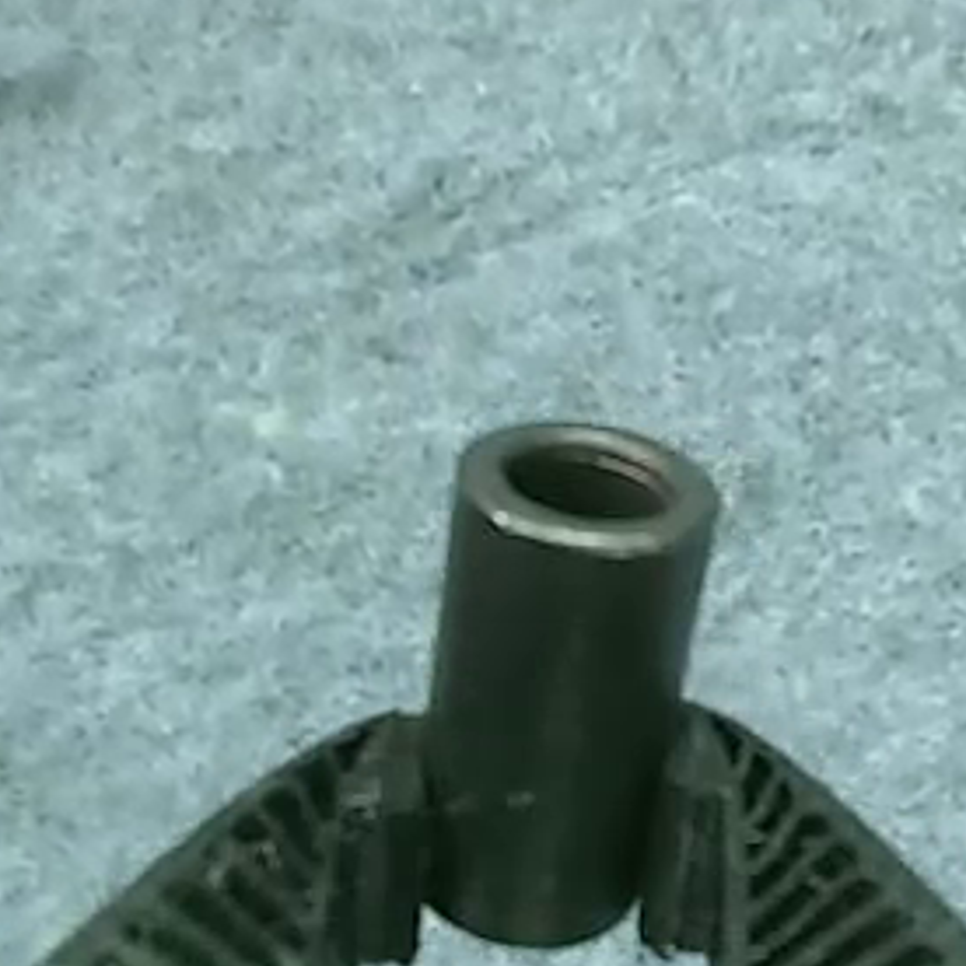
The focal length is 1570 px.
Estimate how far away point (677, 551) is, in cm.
10.6
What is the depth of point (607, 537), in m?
0.104
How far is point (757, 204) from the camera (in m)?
0.187
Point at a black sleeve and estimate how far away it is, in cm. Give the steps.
Location: (568, 652)
Edges: (531, 947), (596, 426)
Apparent size = √((596 - 531)² + (947 - 426)²) = 525 px
Physical size ≈ 3.9 cm
Depth = focal length × physical size / apparent size = 1570 × 3.9 / 525 = 11.7 cm
